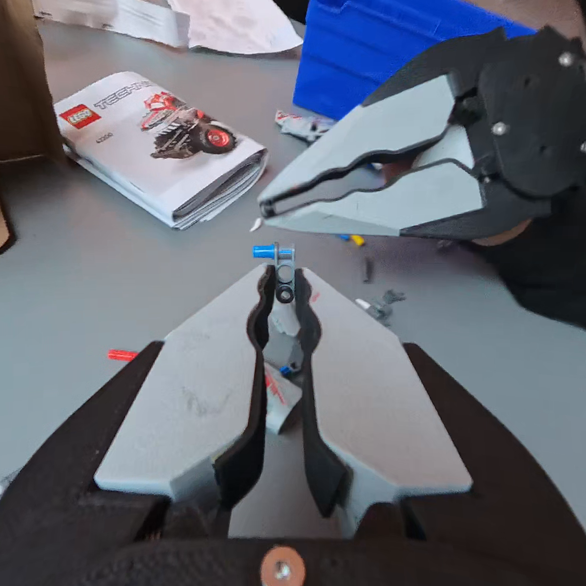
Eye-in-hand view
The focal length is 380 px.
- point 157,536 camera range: 2.3 inches
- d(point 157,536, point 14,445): 5.3 inches
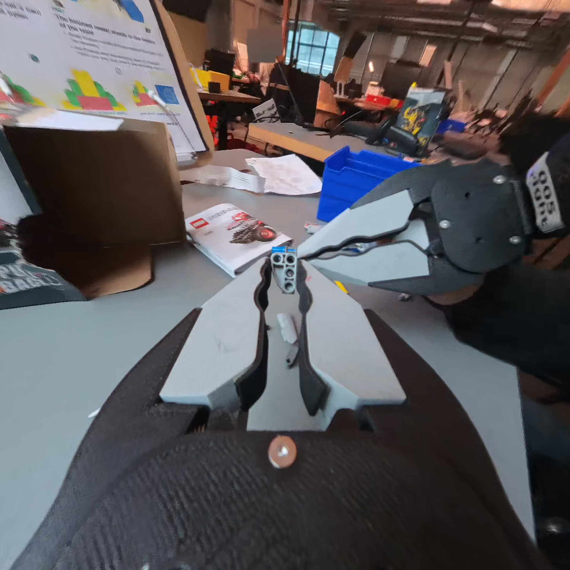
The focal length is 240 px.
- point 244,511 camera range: 1.7 inches
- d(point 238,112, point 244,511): 101.5 inches
